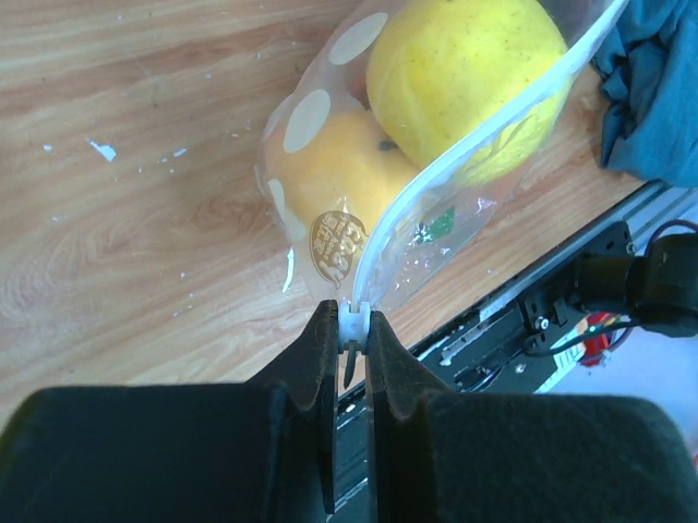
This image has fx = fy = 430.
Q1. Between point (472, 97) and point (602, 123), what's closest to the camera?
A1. point (472, 97)

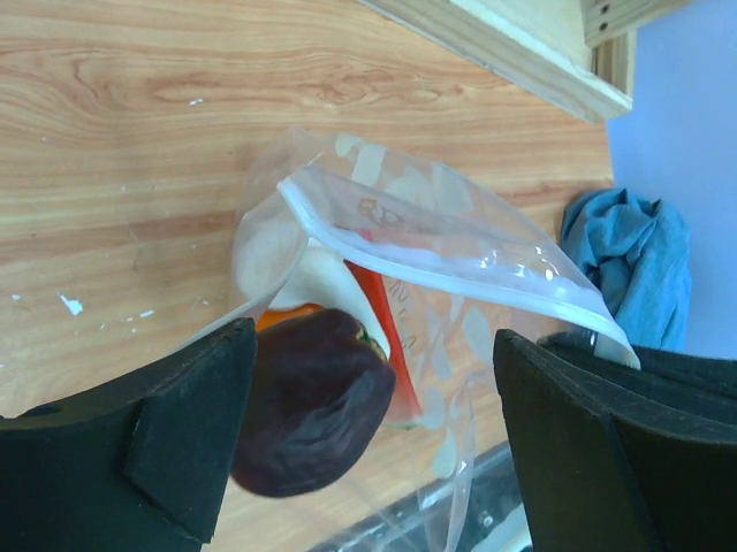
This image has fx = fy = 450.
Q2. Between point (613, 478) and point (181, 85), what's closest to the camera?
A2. point (613, 478)

